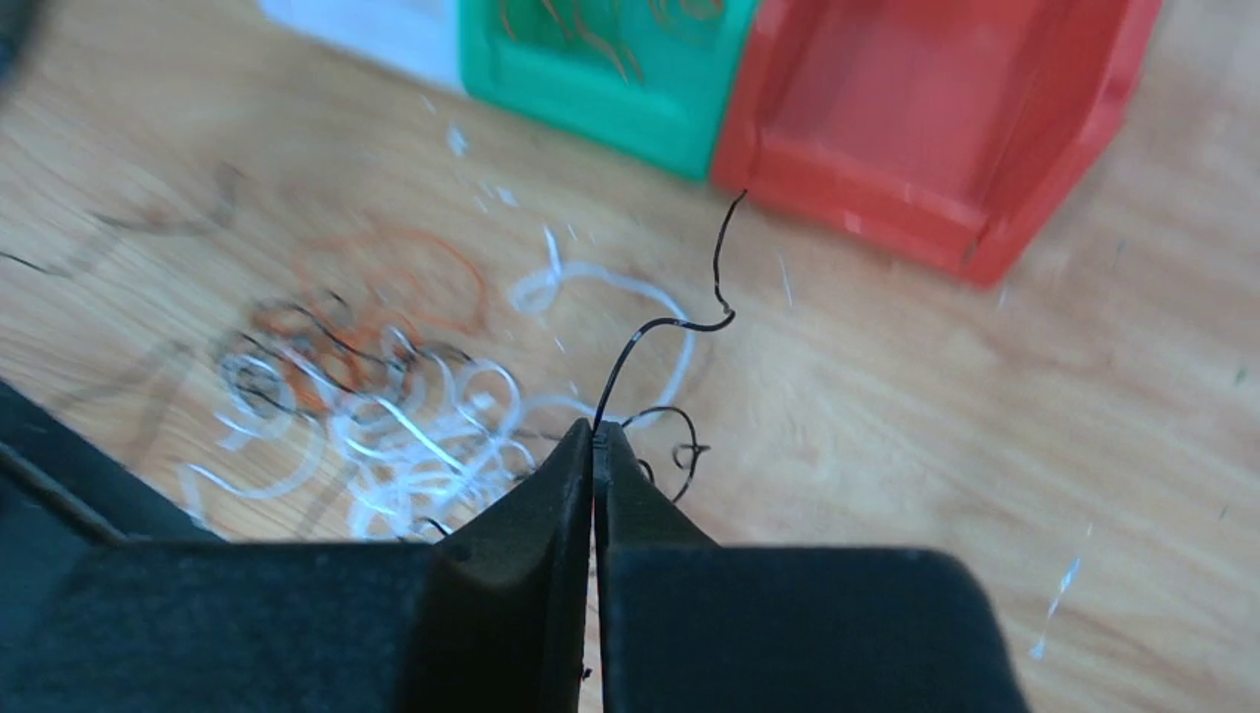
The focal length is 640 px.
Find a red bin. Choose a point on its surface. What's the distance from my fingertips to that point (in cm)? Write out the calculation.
Where the fingertips would meet: pixel (598, 437), depth ≈ 14.9 cm
Red bin: pixel (924, 112), depth ≈ 28.6 cm
Ahead = object depth - fingertip depth = 28.6 - 14.9 = 13.7 cm
Right of the fingertips ≈ 14.2 cm
Down from the fingertips ≈ -12.8 cm
Total distance = √(ahead² + right² + down²) = √(13.7² + 14.2² + (-12.8)²) = 23.5 cm
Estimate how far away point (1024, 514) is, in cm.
25.5
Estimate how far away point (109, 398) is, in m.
0.328
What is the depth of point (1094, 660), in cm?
24.3
